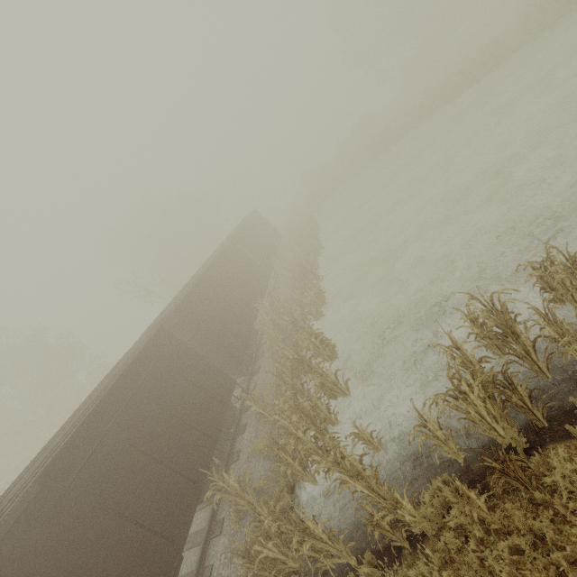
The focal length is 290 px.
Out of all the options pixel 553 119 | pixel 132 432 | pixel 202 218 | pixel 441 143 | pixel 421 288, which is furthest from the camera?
pixel 202 218

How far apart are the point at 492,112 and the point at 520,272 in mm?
13950

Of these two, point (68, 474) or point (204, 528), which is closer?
point (68, 474)

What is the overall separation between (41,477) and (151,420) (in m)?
2.59

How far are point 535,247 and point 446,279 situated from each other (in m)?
2.52

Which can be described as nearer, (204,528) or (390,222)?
(204,528)

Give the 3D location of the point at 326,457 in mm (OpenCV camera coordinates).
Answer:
(827, 3651, 6230)

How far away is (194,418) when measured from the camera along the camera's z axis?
30.2 ft

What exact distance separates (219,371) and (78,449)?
16.7 ft

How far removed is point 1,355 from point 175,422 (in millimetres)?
29712

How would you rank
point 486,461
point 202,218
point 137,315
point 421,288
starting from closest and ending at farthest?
point 486,461
point 421,288
point 202,218
point 137,315

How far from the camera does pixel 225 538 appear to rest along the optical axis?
775 cm

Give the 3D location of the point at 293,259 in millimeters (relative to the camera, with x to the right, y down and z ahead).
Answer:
(348, -2055, 20234)

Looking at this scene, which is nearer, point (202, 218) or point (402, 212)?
point (402, 212)

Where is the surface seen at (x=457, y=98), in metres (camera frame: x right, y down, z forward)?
(13.07, -14.68, 22.31)

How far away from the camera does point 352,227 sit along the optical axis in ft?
69.2

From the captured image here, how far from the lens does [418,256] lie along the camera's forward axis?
40.0 feet

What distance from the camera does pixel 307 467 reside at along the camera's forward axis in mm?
8164

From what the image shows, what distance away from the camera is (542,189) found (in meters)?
9.42

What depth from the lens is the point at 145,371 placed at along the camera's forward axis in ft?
29.5

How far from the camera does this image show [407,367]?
837 centimetres

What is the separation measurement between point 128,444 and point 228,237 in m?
15.8
